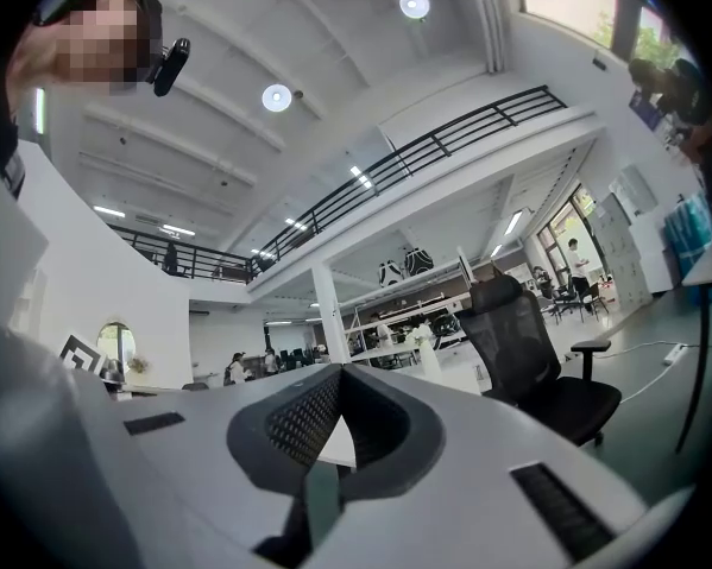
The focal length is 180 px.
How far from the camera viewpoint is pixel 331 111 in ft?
11.47

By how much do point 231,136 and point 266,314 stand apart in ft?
17.82

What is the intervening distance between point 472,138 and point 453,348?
328.0 cm

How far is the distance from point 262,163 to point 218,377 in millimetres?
6265

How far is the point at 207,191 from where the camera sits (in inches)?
174.19

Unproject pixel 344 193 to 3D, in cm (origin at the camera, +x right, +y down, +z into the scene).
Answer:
(-23.3, -189.8, 344.5)

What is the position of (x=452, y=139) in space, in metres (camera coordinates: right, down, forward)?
(1.561, -2.268, 2.174)

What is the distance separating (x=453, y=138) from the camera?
85.25 inches

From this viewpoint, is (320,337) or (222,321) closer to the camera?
(222,321)

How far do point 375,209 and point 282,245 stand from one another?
278.0 cm

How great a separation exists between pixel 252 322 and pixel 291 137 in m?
5.69

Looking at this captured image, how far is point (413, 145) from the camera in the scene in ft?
8.05

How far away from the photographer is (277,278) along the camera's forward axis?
360.2cm

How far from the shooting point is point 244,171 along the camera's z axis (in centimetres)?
445.8

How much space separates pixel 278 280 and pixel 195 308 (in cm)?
274.9

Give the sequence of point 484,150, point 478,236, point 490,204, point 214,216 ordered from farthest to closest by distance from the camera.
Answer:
1. point 214,216
2. point 478,236
3. point 490,204
4. point 484,150

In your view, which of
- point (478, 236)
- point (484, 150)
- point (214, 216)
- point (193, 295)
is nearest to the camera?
point (484, 150)

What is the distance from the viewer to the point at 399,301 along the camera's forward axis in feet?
21.28

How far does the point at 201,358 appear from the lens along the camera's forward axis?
11.667 feet

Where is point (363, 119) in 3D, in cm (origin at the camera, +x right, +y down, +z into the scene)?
(20.8, -367.2, 311.0)

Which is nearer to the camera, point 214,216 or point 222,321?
point 222,321

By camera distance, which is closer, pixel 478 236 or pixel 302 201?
pixel 478 236

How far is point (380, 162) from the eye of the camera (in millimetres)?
2739
